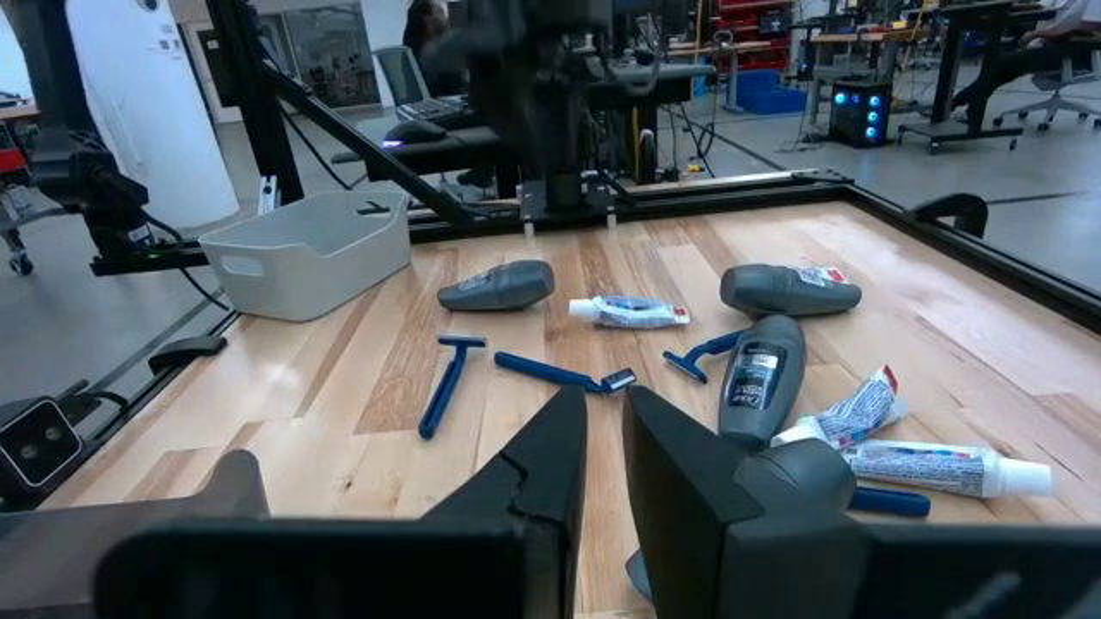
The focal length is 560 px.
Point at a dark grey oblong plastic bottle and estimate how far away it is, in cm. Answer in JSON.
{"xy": [762, 289], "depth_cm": 45.1}
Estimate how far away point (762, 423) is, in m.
0.31
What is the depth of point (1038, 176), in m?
3.43
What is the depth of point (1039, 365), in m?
0.38
